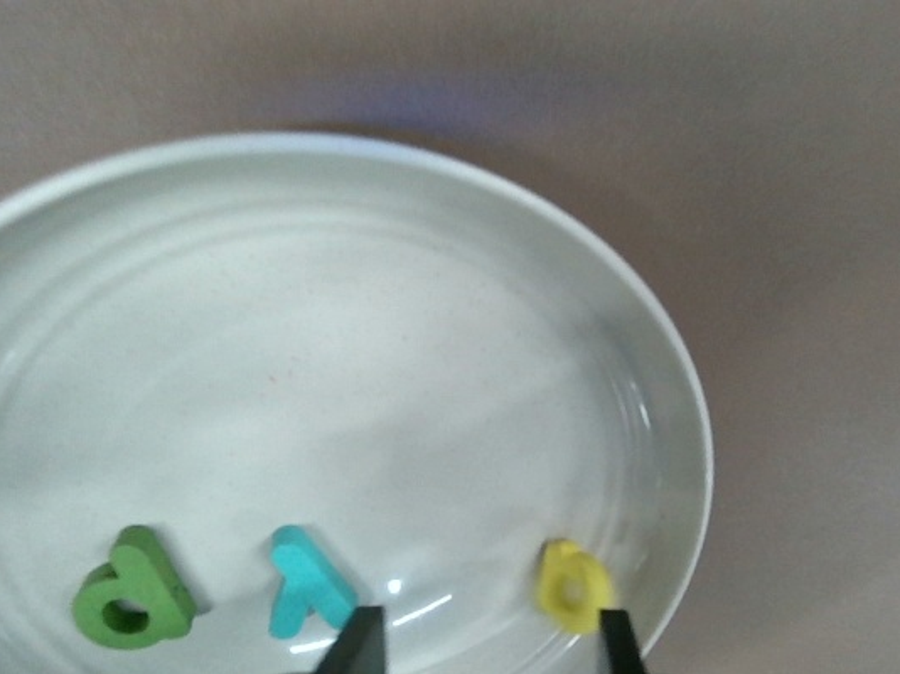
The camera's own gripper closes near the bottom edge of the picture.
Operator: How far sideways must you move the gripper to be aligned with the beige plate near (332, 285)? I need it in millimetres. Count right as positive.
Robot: -36
